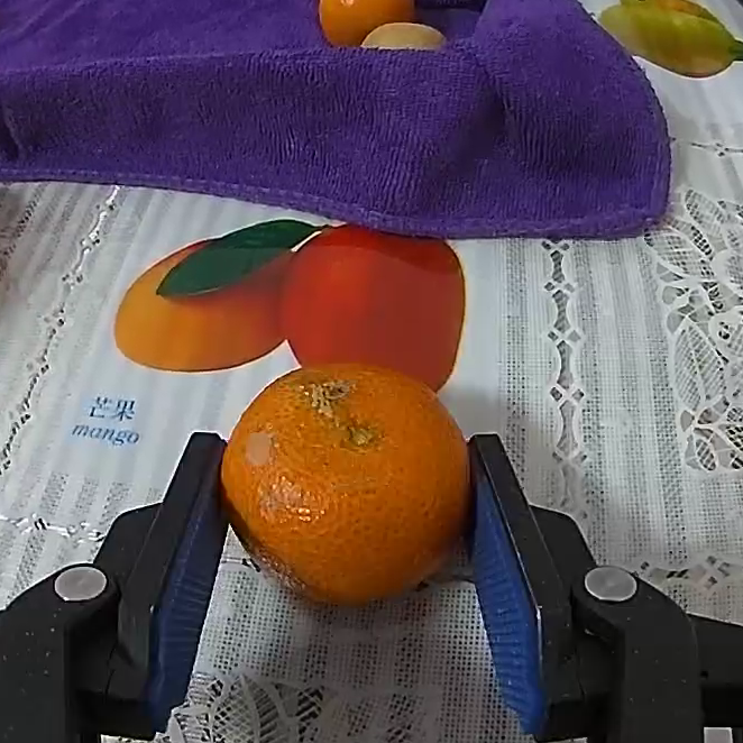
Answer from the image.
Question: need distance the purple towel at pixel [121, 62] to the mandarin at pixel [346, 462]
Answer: 131 mm

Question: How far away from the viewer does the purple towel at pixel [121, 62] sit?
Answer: 175 mm

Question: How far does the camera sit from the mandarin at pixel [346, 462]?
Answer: 96 mm

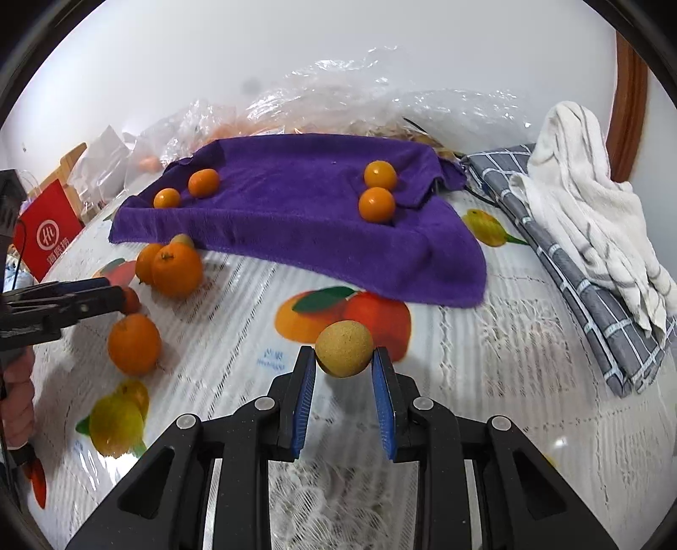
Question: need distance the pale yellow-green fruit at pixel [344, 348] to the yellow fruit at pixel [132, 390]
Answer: 146 mm

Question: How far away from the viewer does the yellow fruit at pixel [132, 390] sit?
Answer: 119 mm

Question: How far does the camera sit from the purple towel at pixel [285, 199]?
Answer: 248 mm

